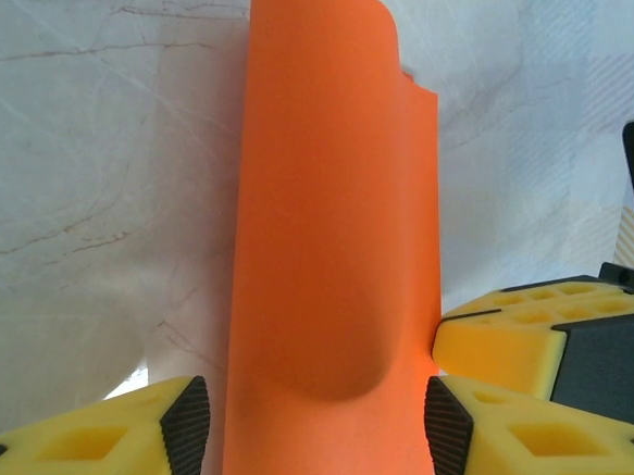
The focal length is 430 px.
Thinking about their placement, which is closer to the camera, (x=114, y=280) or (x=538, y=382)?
(x=114, y=280)

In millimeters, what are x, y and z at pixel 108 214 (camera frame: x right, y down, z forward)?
(-43, -5, 87)

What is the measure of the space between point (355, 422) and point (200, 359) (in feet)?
0.139

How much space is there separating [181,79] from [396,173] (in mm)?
53

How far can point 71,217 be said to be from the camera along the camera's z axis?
3.25 inches

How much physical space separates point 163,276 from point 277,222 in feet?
0.102

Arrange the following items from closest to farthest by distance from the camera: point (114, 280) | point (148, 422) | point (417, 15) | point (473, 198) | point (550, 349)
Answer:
point (148, 422), point (114, 280), point (550, 349), point (417, 15), point (473, 198)

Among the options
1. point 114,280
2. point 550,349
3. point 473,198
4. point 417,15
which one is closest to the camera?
point 114,280

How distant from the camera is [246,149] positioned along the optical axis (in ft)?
0.312

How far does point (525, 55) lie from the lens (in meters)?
0.215

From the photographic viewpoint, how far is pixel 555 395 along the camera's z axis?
12.0 cm

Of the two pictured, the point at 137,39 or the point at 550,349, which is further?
the point at 550,349

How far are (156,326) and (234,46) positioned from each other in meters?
0.069

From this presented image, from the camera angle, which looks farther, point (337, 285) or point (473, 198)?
point (473, 198)

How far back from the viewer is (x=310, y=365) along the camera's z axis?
9.3 centimetres

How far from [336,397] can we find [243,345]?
0.024 metres

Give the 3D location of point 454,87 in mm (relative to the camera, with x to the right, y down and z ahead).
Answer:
(56, -61, 173)

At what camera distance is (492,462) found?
6.1 centimetres

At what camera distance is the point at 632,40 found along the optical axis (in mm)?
360

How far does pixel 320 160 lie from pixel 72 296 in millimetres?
58

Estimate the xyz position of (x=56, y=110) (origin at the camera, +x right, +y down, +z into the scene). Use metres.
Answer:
(-0.048, -0.023, 0.077)

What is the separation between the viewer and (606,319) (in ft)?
0.405

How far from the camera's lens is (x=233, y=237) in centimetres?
11.1
